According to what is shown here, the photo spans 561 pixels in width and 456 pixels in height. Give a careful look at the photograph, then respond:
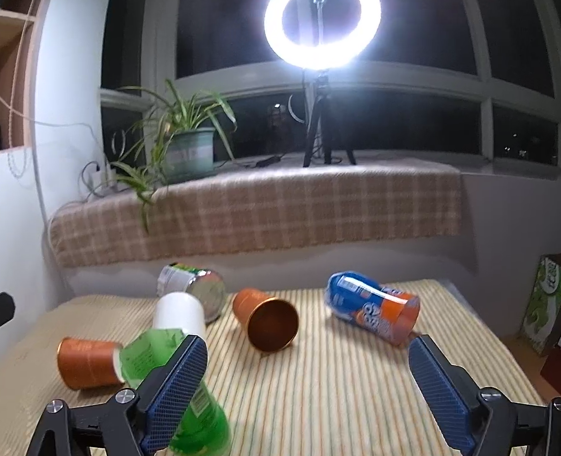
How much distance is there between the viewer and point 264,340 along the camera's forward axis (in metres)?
0.333

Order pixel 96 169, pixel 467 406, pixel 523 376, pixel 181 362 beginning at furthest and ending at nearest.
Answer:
pixel 96 169 > pixel 523 376 > pixel 181 362 > pixel 467 406

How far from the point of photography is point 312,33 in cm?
49.2

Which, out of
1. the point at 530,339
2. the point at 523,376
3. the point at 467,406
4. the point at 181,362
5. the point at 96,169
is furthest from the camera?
the point at 96,169

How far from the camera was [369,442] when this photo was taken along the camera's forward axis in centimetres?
18.2

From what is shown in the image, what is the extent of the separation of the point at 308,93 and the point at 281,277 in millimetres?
897

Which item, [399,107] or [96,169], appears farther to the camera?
[399,107]

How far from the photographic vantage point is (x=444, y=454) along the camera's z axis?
147mm

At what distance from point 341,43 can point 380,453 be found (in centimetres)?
63.9

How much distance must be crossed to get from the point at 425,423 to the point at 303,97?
1.226 meters

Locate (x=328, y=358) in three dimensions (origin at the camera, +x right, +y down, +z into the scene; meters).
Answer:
(0.055, 0.154, 0.303)

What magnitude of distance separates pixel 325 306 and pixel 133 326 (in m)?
0.323

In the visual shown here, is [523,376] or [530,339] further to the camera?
[530,339]

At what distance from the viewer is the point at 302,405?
239 mm

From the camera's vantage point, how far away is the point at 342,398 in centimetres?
23.9

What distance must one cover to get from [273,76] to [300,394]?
1176 millimetres

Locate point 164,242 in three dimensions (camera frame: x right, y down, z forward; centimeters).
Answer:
(-22.7, 2.3, 51.5)

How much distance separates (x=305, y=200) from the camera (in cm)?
47.4

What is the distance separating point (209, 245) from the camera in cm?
51.0

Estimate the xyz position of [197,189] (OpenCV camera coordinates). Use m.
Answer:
(-0.149, -0.070, 0.485)

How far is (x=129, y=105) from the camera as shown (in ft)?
3.082

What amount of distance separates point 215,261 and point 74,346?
1.011 ft

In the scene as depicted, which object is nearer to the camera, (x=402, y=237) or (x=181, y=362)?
(x=181, y=362)
